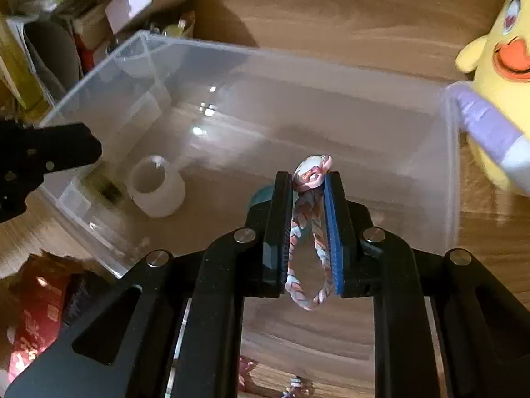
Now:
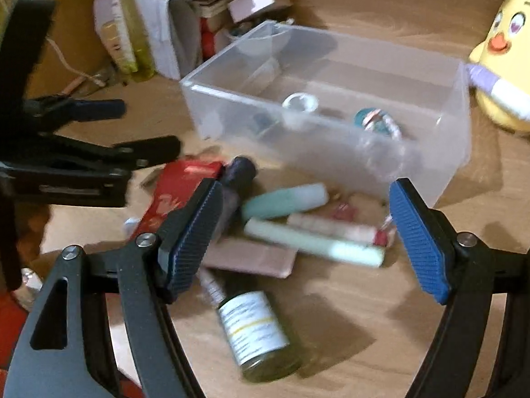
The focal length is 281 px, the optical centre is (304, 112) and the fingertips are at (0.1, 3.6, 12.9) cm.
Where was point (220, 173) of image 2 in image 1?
[68, 295]
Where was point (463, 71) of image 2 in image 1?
[451, 106]
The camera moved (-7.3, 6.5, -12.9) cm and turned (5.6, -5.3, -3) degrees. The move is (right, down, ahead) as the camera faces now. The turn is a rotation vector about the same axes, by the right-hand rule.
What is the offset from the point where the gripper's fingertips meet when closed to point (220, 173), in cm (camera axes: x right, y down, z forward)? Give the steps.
Match in image 1: (68, 295)
Lens distortion: too large to triangulate
Depth ≈ 23.2 cm
Right of the camera ≈ -7.2 cm
Down from the camera ≈ 5.3 cm
Offset = (right, down, depth) - fingertips = (-7.2, 5.3, 23.2) - (0.1, 3.6, 12.9) = (-7.3, 1.7, 10.3) cm
Between the fingers? no
